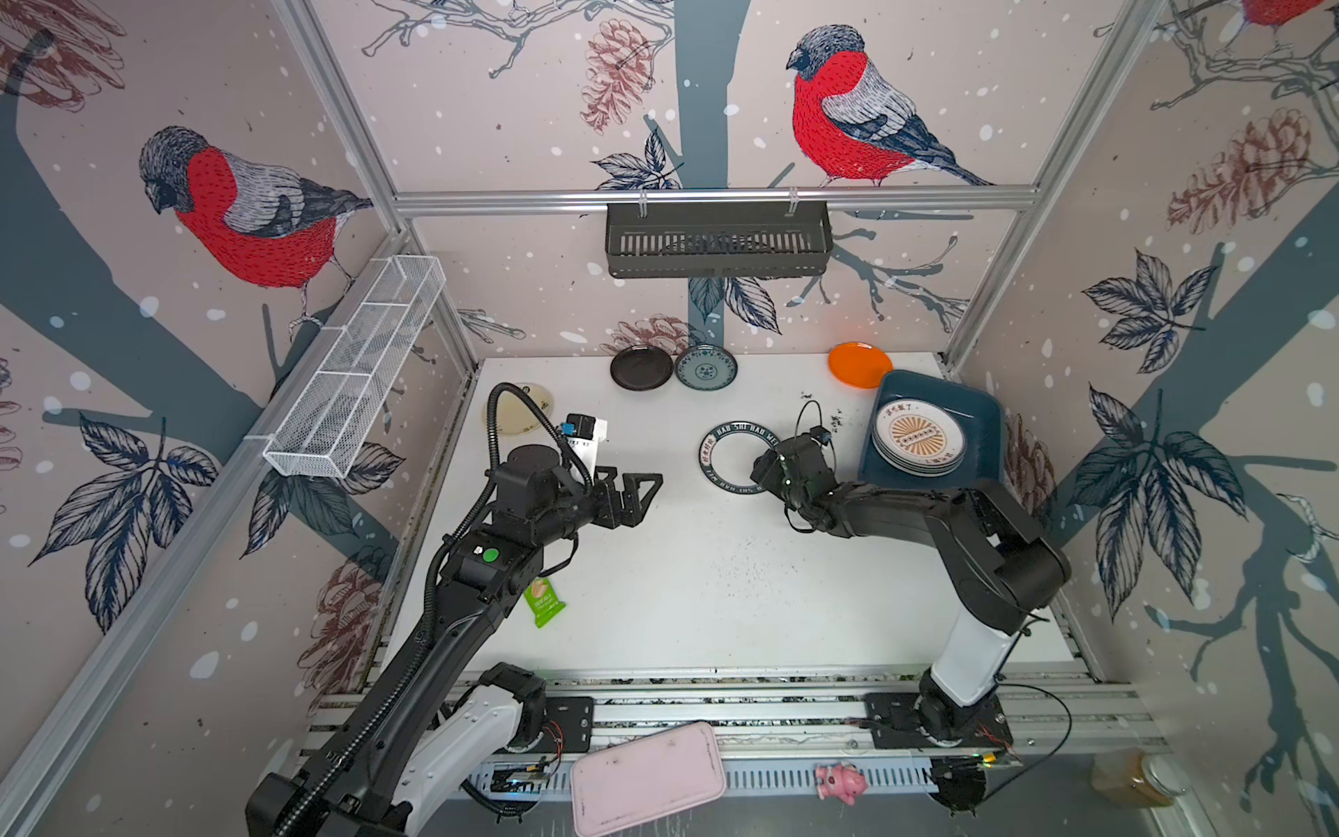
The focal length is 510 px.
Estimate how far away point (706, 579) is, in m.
0.89
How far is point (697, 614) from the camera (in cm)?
85.1
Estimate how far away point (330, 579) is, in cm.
80.1
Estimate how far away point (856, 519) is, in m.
0.67
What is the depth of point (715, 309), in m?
1.17
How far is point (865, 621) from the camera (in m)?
0.84
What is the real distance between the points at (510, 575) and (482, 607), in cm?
3.8
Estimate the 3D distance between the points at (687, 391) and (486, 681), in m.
0.69
